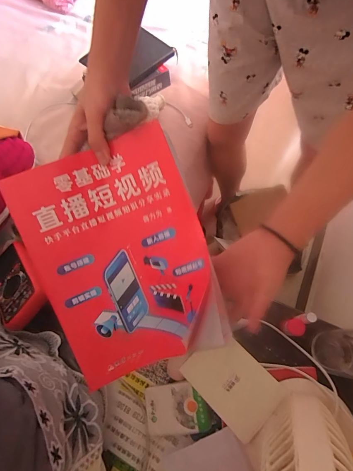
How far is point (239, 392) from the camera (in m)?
0.446
